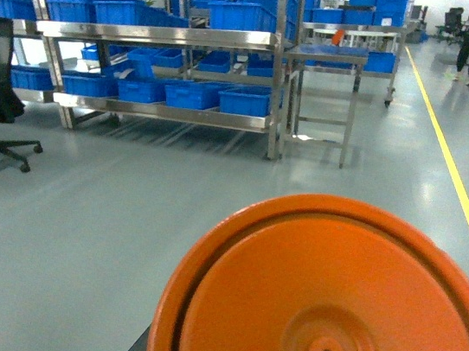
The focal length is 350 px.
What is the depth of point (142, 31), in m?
2.383
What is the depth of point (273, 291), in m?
0.083
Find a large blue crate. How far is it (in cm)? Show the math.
Pixel: (63, 11)
Edge pixels: (49, 10), (94, 13)
Span in pixels = sqrt((94 - 49)**2 + (13 - 10)**2) = 45 px
Actual span ~ 34.9 cm
Depth = focal length * actual span / span in pixels = 350 * 34.9 / 45 = 271.4 cm
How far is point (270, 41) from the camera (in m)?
2.139
